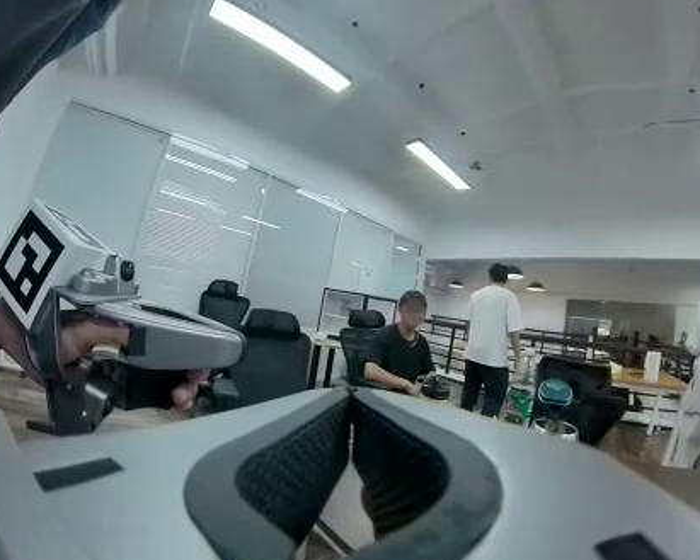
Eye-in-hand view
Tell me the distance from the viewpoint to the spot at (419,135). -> The spot at (419,135) lies at roughly 3.34 m from the camera.
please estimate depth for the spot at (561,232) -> The range from the camera to the spot at (561,232) is 3.15 m.
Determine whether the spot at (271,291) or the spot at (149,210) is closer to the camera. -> Of the spot at (271,291) and the spot at (149,210), the one in front from the camera's view is the spot at (149,210).
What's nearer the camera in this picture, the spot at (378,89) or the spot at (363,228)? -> Comparing the spot at (378,89) with the spot at (363,228), the nearer to the camera is the spot at (378,89).
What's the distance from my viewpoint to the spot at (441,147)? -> Seen from the camera, the spot at (441,147) lies at a depth of 3.53 m.
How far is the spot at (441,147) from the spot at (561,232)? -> Taking depth into account, the spot at (441,147) and the spot at (561,232) are 2.23 m apart.
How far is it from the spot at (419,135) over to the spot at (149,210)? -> The spot at (419,135) and the spot at (149,210) are 3.49 m apart.
